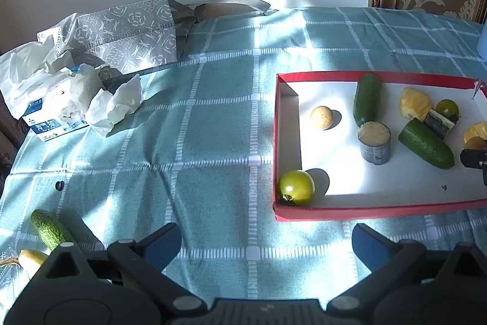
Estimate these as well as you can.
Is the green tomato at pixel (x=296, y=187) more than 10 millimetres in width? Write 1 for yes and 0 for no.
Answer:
1
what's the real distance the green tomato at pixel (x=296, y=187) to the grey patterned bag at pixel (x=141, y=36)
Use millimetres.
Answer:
~371 millimetres
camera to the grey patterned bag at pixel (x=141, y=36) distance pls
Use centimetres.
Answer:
~39.4 centimetres
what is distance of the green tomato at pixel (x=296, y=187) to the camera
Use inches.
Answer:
~9.3 inches
